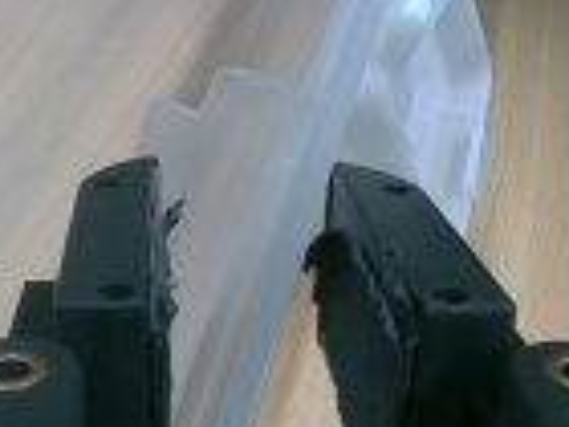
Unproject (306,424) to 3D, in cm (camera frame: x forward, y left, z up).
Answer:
(20.1, -0.5, -4.8)

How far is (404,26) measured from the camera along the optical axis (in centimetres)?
13.6

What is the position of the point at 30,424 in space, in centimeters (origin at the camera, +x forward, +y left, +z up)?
(6.7, 2.0, -1.7)

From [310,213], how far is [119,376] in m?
0.035

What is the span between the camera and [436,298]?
83 millimetres

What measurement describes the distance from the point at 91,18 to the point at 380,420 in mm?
204

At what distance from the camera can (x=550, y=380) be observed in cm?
7.7

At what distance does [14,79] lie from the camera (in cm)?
23.7

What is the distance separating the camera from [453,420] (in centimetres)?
8.3

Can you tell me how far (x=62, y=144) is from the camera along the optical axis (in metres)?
0.228

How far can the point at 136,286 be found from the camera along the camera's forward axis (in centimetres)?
8.3

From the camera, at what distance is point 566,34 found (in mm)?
336

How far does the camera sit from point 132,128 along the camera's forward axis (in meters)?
0.239

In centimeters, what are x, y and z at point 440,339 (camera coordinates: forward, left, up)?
(8.1, -1.4, -1.1)
